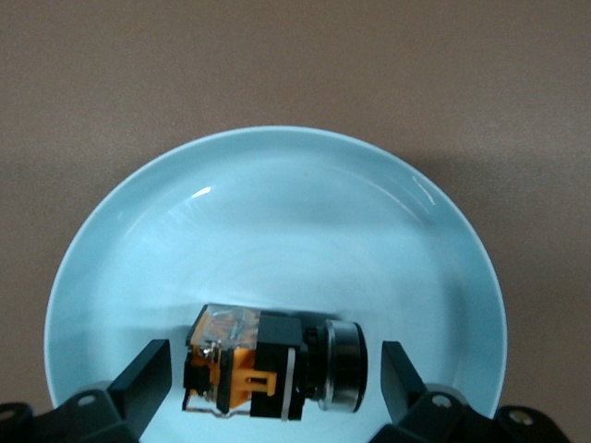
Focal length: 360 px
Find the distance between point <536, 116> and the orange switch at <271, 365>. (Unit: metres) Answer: 0.15 m
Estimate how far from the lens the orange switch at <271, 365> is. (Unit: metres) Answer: 0.13 m
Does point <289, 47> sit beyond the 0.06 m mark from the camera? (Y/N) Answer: Y
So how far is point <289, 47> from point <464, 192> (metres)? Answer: 0.10 m
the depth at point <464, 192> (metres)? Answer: 0.16 m
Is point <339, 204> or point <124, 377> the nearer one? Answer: point <124, 377>
